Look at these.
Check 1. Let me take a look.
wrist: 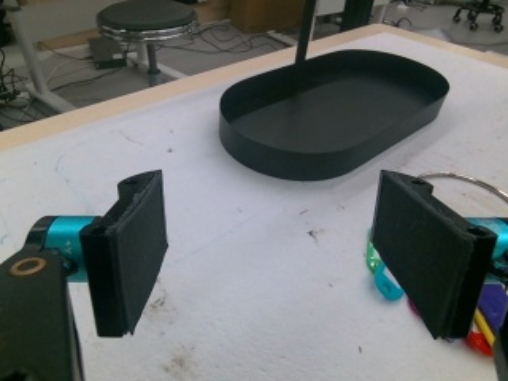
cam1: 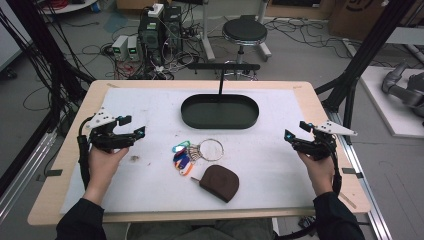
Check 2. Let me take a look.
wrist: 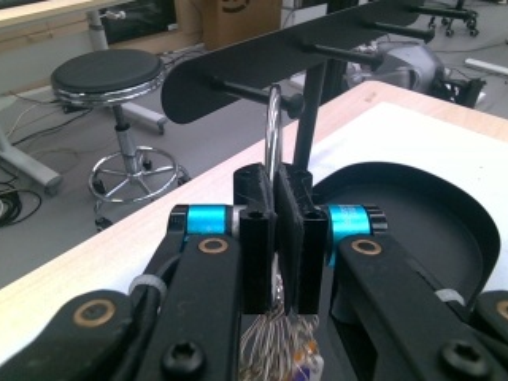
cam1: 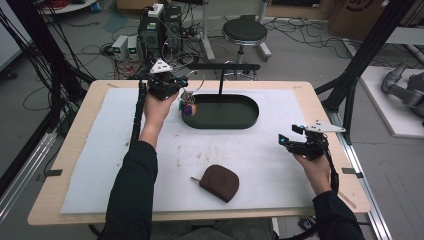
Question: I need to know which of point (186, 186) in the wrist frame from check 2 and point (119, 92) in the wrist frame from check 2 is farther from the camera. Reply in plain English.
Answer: Point (119, 92) in the wrist frame from check 2 sits farther back.

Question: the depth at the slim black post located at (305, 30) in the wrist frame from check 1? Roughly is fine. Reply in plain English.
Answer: 0.38 metres from the camera.

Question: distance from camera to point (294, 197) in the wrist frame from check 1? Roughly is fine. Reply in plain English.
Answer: 0.28 metres.

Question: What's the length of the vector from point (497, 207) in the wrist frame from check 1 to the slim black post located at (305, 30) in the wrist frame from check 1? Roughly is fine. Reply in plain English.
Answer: Looks like 0.25 metres.

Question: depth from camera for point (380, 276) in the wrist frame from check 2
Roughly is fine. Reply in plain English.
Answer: Estimated at 0.06 metres.

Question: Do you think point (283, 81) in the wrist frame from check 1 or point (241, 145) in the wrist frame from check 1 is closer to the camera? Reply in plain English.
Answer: Going with point (241, 145) in the wrist frame from check 1.

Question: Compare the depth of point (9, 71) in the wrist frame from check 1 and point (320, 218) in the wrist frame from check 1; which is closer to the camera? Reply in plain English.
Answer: Point (320, 218) in the wrist frame from check 1 sits closer.

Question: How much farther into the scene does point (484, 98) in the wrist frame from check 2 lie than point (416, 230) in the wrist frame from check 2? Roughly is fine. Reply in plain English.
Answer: It's 1.66 metres deeper.

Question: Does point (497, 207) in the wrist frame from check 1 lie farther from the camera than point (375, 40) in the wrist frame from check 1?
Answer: No.

